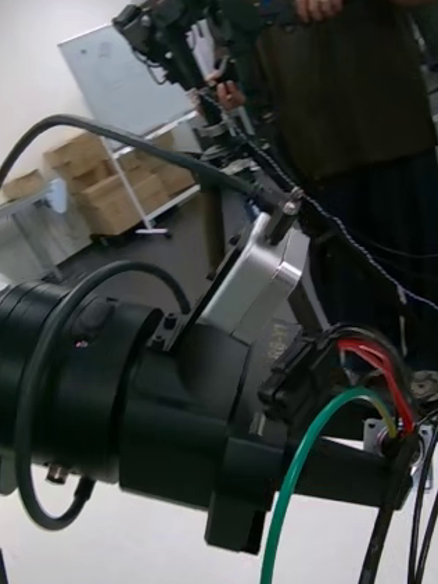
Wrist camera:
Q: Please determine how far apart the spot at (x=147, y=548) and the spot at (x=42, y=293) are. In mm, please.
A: 489
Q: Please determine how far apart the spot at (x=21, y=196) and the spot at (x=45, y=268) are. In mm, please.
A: 683
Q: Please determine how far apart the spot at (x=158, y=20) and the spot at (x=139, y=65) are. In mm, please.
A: 3770
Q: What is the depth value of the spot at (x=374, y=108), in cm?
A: 112
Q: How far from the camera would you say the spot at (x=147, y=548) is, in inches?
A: 25
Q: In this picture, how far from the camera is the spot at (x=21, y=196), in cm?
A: 470
